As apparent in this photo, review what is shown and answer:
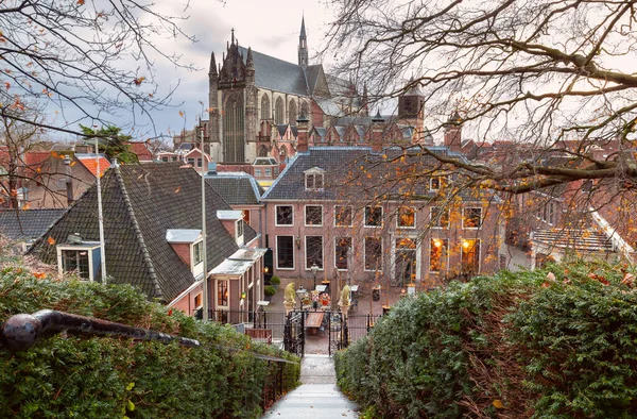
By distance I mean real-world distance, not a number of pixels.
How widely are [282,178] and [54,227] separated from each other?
18.1 metres

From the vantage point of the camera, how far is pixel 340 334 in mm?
20922

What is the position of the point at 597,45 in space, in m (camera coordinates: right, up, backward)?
(3.32, 1.95, -5.40)

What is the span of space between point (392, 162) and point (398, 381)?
11.9 feet

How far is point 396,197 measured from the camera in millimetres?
8055

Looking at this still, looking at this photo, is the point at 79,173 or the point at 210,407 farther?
the point at 79,173

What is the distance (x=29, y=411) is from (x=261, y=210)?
3015 centimetres

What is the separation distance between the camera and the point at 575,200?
7.15m

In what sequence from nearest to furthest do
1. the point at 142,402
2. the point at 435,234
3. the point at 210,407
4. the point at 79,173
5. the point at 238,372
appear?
the point at 142,402, the point at 210,407, the point at 238,372, the point at 435,234, the point at 79,173

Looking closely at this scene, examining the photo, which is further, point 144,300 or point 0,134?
point 0,134

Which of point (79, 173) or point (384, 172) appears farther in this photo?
point (79, 173)

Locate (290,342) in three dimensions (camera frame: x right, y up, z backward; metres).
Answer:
(-1.14, -5.38, -18.31)

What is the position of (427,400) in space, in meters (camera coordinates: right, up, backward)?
(1.40, -2.45, -5.83)

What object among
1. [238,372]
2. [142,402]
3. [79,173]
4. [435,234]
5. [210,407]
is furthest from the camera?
[79,173]

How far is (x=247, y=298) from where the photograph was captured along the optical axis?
77.1ft

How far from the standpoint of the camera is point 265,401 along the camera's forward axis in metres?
10.1

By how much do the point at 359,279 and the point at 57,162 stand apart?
65.1ft

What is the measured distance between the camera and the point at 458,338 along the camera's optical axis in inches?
199

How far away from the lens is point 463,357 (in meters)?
5.01

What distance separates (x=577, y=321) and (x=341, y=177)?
5998mm

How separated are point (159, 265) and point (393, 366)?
35.5 ft

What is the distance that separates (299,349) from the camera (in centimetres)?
1947

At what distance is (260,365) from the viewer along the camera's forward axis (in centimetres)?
896
